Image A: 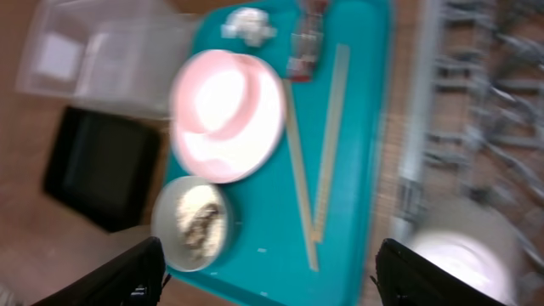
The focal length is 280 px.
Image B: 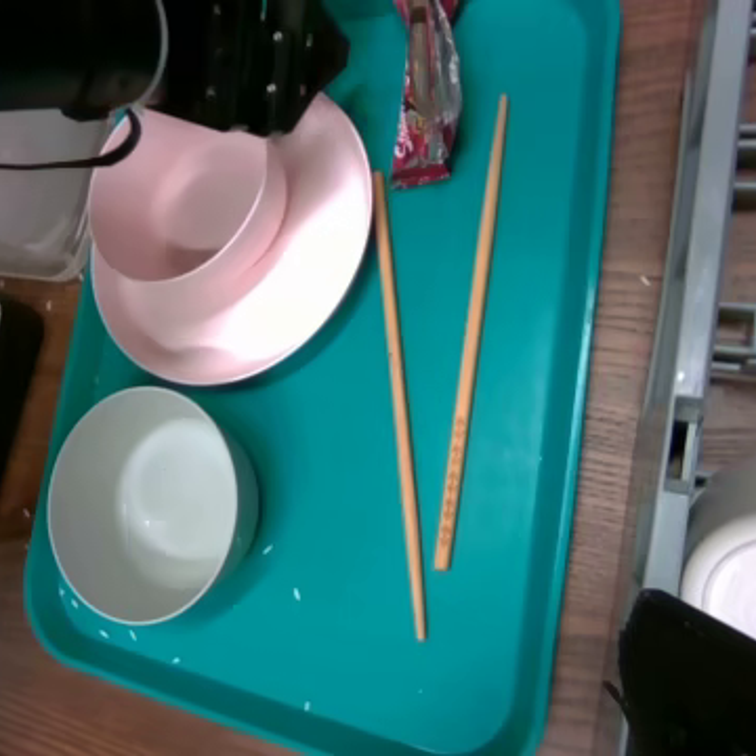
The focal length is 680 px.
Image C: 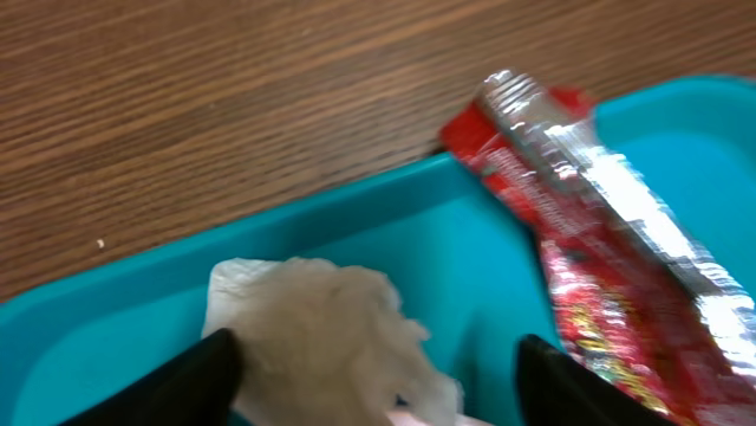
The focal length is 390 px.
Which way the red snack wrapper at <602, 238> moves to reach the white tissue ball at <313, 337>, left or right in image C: left.
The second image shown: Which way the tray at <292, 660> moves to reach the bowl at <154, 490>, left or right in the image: left.
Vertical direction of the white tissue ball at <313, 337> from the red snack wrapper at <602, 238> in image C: down
